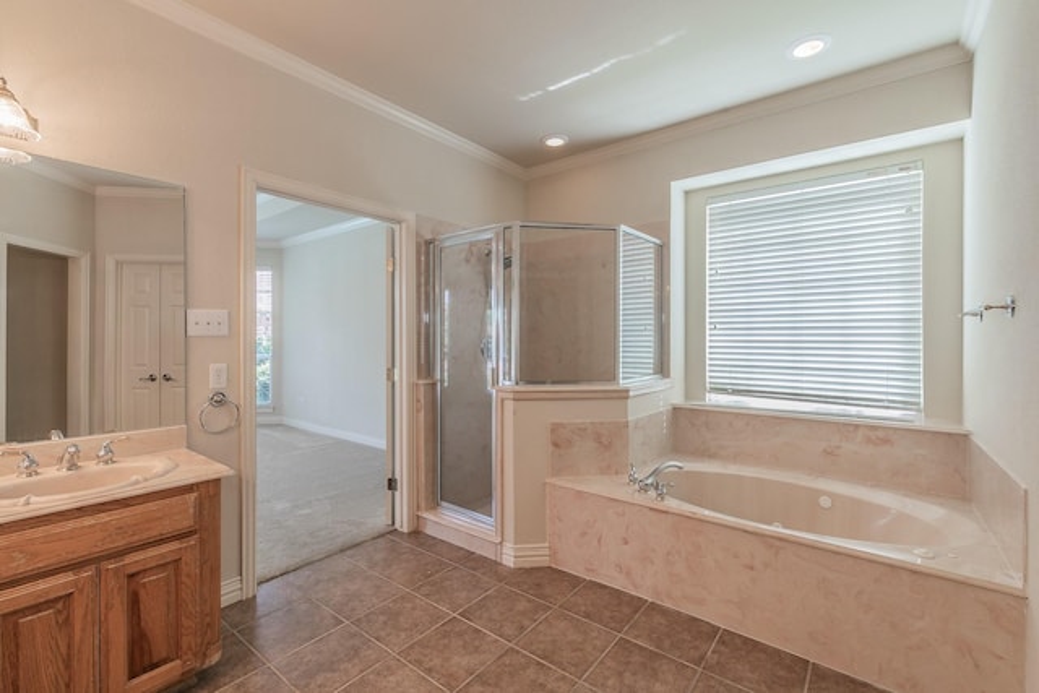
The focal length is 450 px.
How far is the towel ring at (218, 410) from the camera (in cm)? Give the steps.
Opposite edges: (217, 390), (217, 434)
Physical size: about 20.1 cm
Size in pixels = 434 - 390 = 44 px
Depth = focal length * physical size / size in pixels = 450 * 20.1 / 44 = 205.6 cm
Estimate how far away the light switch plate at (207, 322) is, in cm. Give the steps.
Opposite edges: (186, 322), (229, 322)
Physical size: about 19.3 cm
Size in pixels = 229 - 186 = 43 px
Depth = focal length * physical size / size in pixels = 450 * 19.3 / 43 = 202.0 cm
